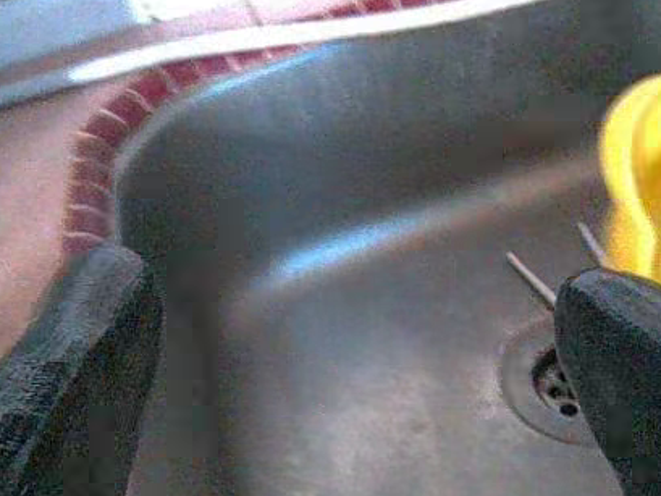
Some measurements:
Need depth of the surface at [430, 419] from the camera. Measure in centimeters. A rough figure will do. Approx. 34 cm
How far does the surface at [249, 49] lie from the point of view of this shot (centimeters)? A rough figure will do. Approx. 34 cm
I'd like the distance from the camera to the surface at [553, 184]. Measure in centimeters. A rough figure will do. Approx. 43 cm
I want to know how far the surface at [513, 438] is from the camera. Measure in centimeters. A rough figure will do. Approx. 33 cm
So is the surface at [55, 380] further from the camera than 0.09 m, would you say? No
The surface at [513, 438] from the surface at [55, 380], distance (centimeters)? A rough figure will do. Approx. 30 cm
